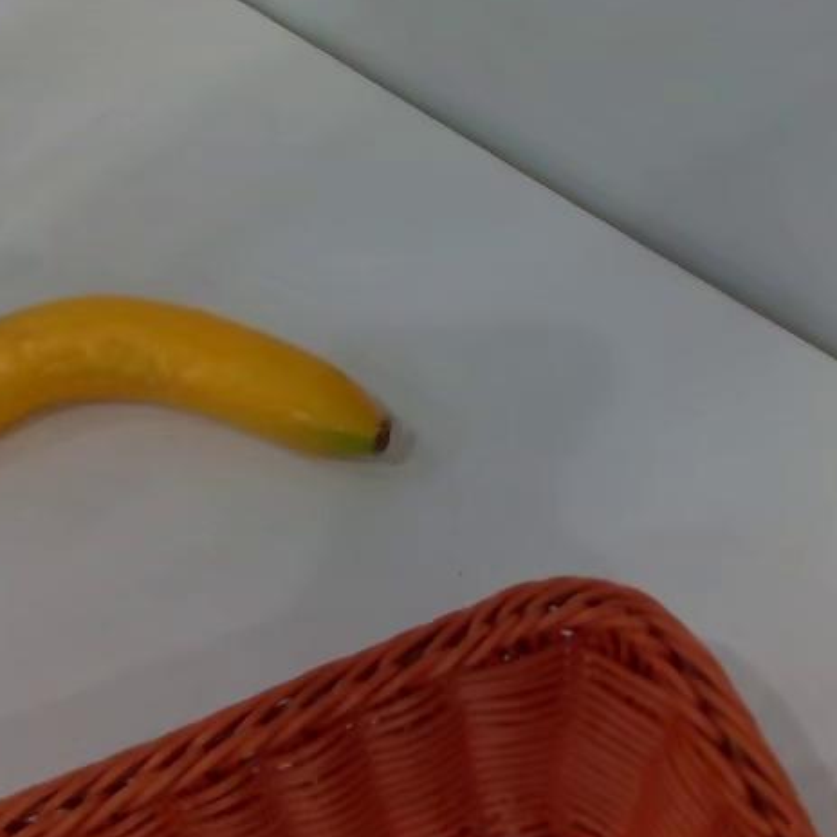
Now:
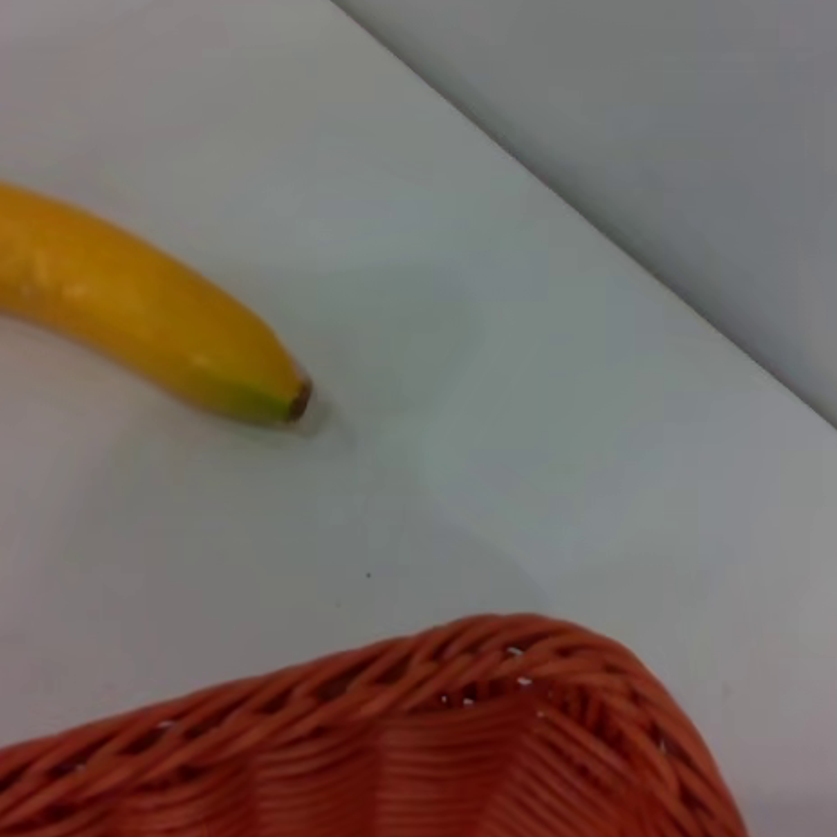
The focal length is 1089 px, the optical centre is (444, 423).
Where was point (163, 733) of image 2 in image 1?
[285, 707]
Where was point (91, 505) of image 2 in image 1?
[228, 547]
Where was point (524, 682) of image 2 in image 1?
[566, 633]
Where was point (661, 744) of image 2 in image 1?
[683, 668]
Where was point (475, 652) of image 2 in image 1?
[520, 612]
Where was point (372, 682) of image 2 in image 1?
[441, 647]
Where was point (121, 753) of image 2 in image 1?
[256, 724]
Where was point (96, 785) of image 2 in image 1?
[239, 750]
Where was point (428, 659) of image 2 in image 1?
[483, 623]
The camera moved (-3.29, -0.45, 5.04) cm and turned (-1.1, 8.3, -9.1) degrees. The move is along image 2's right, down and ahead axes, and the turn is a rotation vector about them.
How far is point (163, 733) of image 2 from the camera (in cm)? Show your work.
Same point in image 1: (285, 707)
Lens distortion: small
With the camera's turn undone = (285, 707) rotated by (1.1, -8.3, 9.1) degrees = (78, 652)
Disparity in x = 78 − 163 = -85 px
Pixels from centre = 78 − 444 = -366 px
Depth = (focal length × move right − pixels from centre × move ahead) / disparity = (1089 × (-3.29) − (-366) × 5.04) / (-85) = (-3582.81 − (-1844.64)) / (-85) = -1738.17 / (-85) = 20.4 cm
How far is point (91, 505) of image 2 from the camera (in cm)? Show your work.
Same point in image 1: (228, 547)
Lens distortion: small
With the camera's turn undone = (228, 547) rotated by (1.1, -8.3, 9.1) degrees = (43, 481)
Disparity in x = 43 − 91 = -48 px
Pixels from centre = 43 − 444 = -401 px
Depth = (focal length × move right − pixels from centre × move ahead) / disparity = (1089 × (-3.29) − (-401) × 5.04) / (-48) = (-3582.81 − (-2021.04)) / (-48) = -1561.77 / (-48) = 32.5 cm
